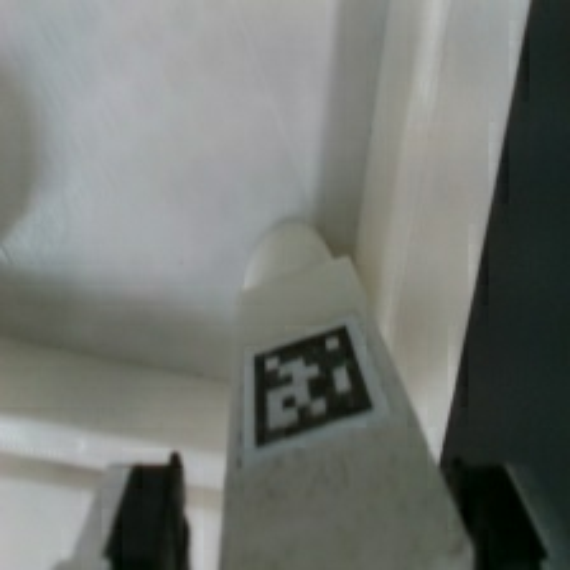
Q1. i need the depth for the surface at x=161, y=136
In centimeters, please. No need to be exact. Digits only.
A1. 12

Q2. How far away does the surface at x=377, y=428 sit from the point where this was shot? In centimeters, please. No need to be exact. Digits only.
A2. 6

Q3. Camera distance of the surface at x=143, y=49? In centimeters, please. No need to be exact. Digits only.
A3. 12

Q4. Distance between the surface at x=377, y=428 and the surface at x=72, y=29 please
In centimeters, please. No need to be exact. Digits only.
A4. 11

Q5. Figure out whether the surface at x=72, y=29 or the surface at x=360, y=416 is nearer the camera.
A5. surface at x=360, y=416

